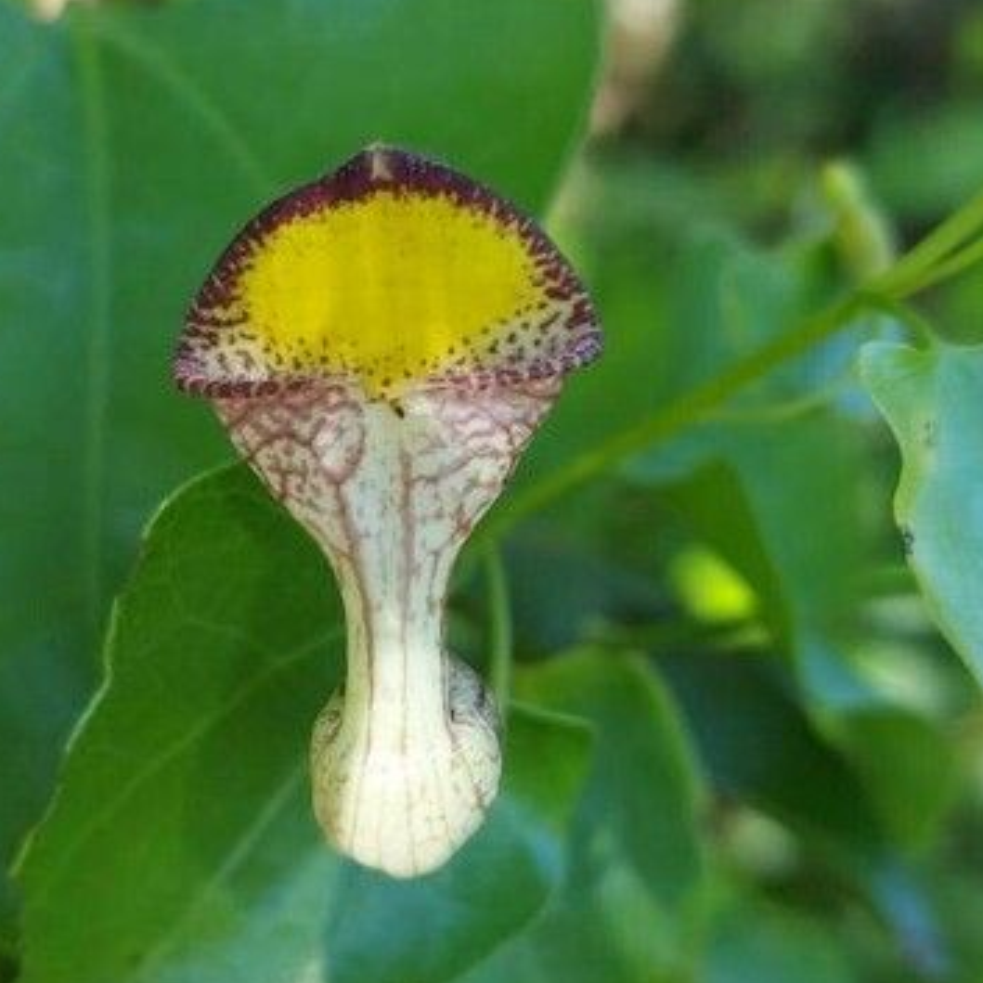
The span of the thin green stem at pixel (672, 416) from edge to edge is 0.2 cm.
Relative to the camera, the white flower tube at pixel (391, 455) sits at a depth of 18.3 cm.
